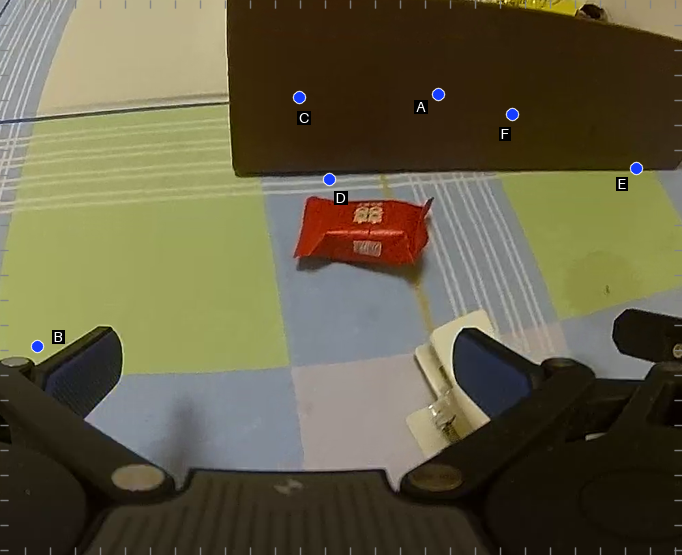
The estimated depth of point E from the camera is 32.9 cm.
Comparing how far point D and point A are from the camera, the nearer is point A.
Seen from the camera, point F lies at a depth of 26.1 cm.
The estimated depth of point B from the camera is 21.4 cm.
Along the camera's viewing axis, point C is 23.1 cm out.
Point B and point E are 40.0 cm apart.
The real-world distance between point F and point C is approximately 11.9 cm.
